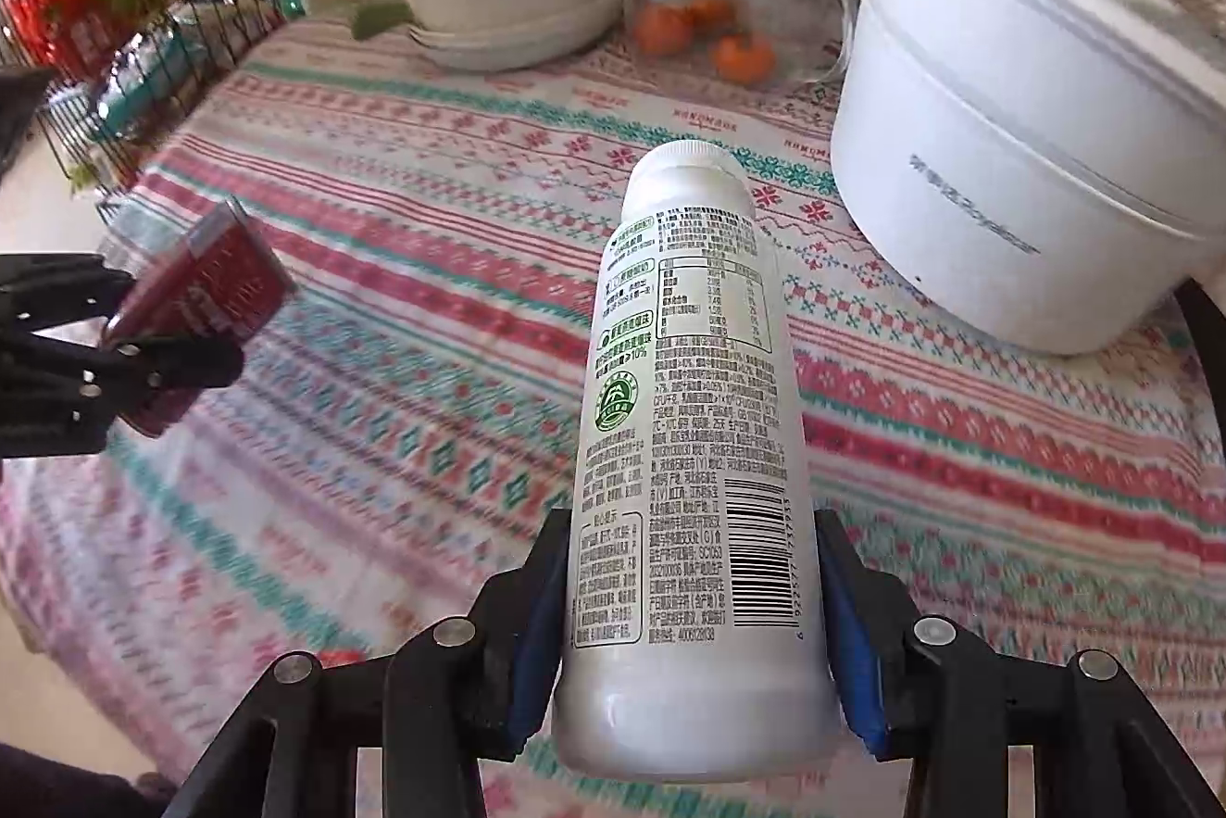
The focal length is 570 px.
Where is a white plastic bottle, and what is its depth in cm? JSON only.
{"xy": [693, 450], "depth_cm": 9.6}
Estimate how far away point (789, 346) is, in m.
0.126
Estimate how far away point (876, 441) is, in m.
0.235
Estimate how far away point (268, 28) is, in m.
0.445
